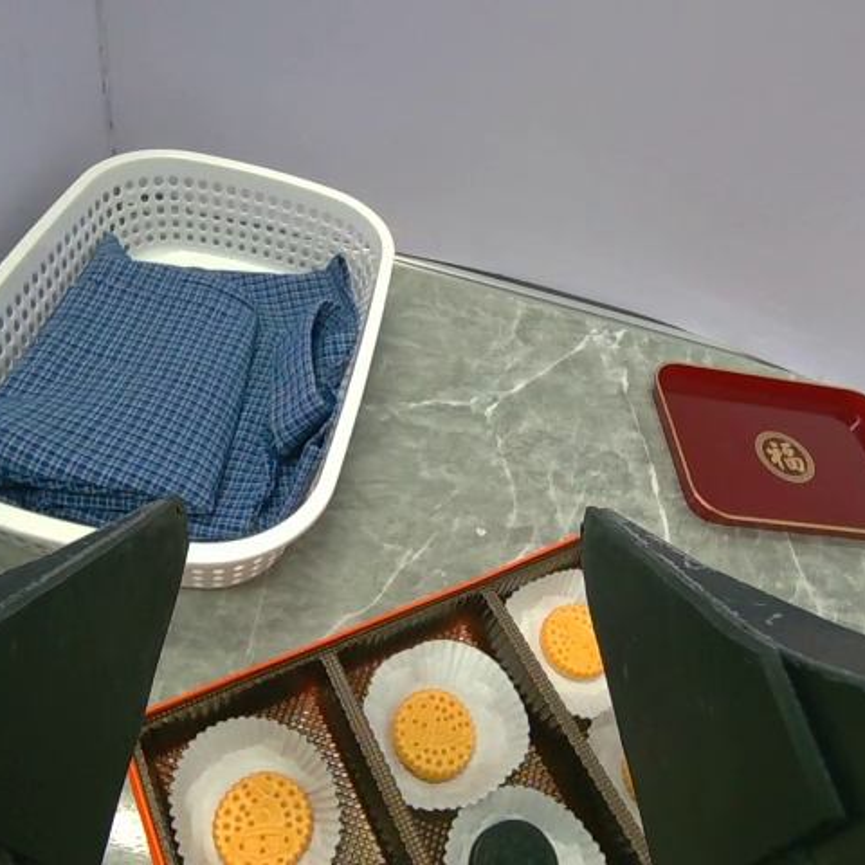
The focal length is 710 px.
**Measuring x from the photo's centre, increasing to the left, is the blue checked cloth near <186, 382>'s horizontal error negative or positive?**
positive

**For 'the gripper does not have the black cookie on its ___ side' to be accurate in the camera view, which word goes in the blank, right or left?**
left

